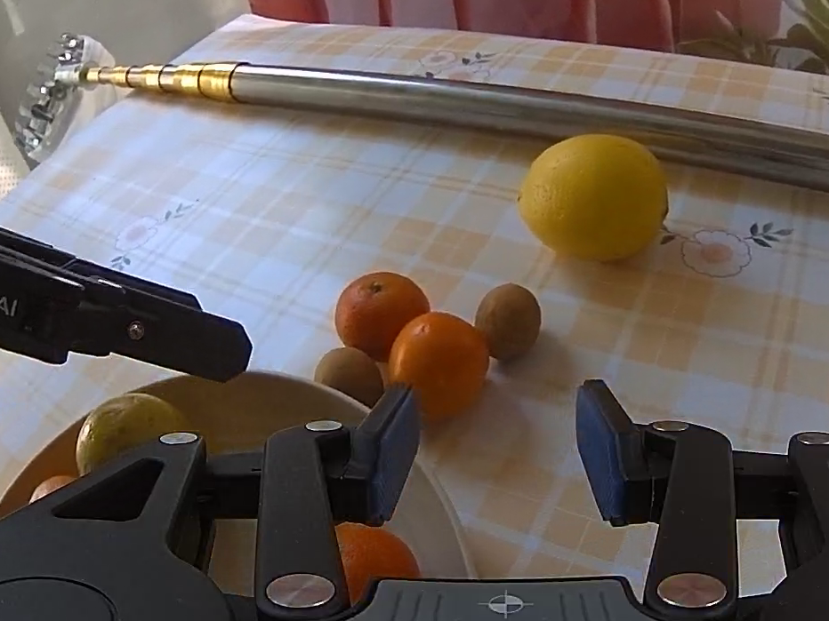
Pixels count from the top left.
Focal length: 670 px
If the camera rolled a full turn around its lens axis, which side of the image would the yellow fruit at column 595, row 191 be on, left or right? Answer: right
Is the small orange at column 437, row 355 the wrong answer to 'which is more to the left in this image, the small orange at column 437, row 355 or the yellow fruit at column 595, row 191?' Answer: no
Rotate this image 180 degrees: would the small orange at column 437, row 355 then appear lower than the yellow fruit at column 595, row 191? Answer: no
